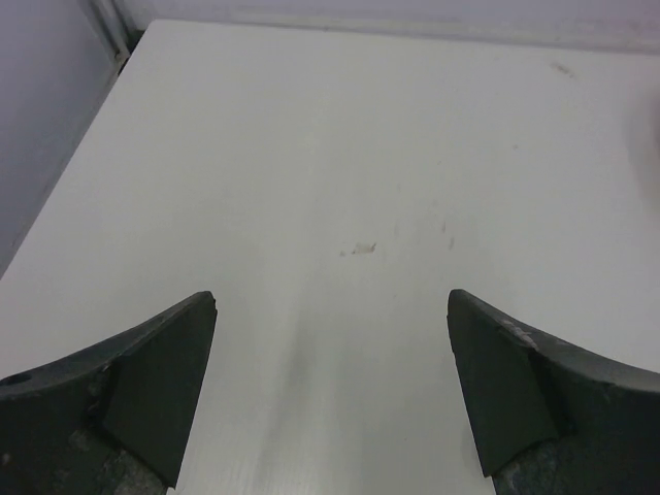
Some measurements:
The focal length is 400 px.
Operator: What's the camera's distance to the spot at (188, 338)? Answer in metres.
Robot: It's roughly 0.122 metres from the lens.
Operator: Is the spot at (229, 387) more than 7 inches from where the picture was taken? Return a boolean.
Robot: true
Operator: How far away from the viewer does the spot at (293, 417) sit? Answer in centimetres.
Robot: I'd say 24.9 centimetres.
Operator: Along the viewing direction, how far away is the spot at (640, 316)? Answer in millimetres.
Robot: It's roughly 279 millimetres from the lens.
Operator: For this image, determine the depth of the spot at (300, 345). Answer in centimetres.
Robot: Roughly 27.1 centimetres.
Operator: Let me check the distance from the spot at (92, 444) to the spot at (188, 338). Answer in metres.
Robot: Somewhere around 0.049 metres.
